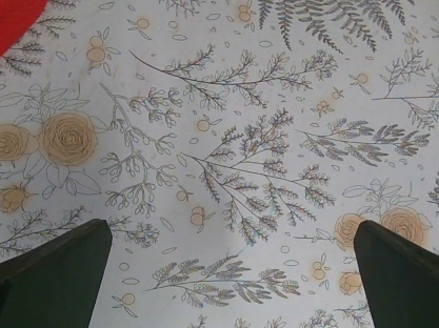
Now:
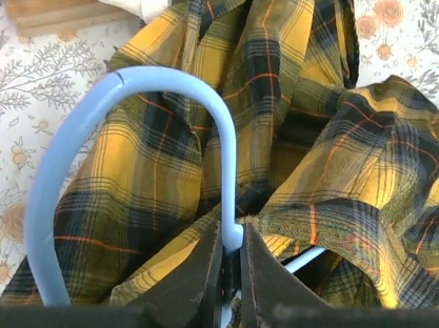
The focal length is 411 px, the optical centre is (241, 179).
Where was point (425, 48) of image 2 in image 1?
out of view
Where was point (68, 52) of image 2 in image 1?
out of view
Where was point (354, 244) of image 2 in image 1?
out of view
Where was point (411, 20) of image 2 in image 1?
out of view
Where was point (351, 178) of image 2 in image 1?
out of view
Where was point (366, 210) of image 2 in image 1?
out of view
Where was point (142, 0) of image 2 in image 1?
out of view
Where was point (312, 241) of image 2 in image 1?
out of view
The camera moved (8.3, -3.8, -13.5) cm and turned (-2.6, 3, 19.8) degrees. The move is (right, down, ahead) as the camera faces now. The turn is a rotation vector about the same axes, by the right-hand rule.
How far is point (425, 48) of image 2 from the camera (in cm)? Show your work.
In image 1: out of view, so can't triangulate
Depth: about 52.1 cm
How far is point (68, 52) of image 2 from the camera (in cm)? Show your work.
In image 1: out of view, so can't triangulate
Depth: about 44.5 cm
